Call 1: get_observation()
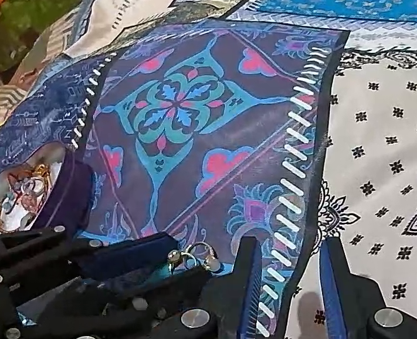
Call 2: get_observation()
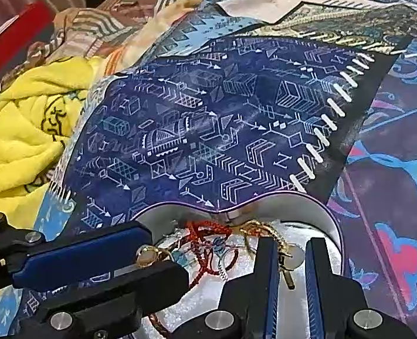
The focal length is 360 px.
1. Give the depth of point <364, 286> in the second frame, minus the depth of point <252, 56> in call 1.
-11 centimeters
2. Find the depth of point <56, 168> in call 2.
33 centimeters
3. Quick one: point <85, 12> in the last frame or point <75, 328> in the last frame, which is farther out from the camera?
point <85, 12> in the last frame
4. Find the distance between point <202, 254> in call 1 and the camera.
21 centimeters
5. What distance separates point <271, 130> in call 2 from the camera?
21 centimeters
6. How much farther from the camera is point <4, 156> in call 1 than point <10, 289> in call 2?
12 centimeters
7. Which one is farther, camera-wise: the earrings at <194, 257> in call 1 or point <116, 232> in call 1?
point <116, 232> in call 1
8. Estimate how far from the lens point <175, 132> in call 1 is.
24 centimeters
